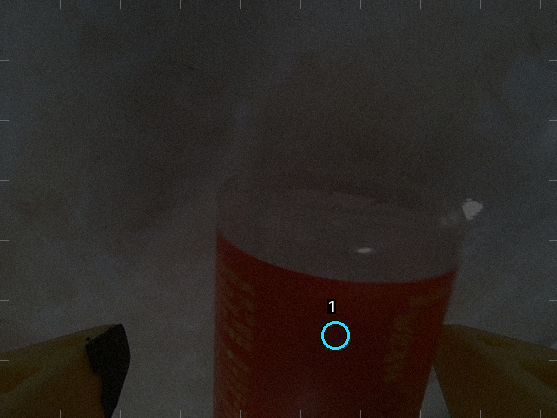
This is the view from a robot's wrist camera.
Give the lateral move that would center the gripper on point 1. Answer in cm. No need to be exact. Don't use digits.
one centimetre right
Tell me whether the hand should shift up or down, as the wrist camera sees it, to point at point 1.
up
